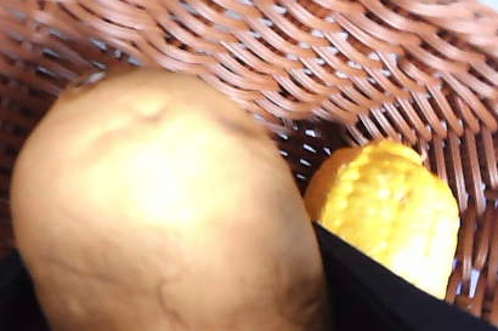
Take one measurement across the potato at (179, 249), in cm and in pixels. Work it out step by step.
Actual span ≈ 5.4 cm
Edges: (27, 267), (314, 234)
Apparent span = sqrt((314 - 27)^2 + (267 - 234)^2) = 289 px
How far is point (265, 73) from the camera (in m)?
0.210
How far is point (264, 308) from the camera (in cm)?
9.4
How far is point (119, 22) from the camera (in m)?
0.188
